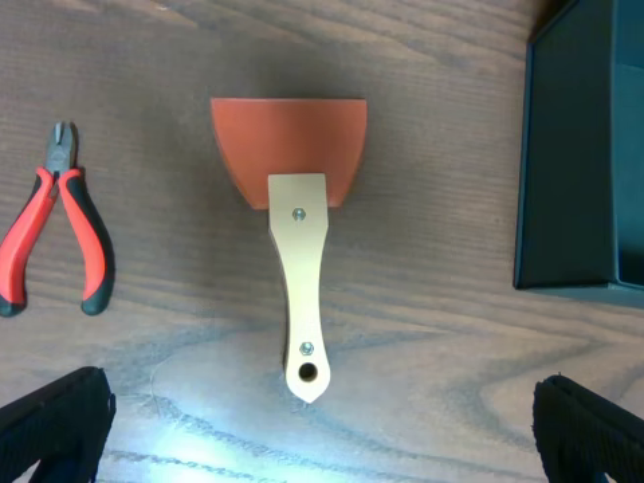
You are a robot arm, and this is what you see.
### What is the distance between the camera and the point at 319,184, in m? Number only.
0.255

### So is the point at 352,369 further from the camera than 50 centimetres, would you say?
nope

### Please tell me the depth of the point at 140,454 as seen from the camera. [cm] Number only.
23.5

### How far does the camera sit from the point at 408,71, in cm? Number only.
29.3

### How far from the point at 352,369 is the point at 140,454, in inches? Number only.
4.9

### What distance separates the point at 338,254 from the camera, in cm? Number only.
26.7

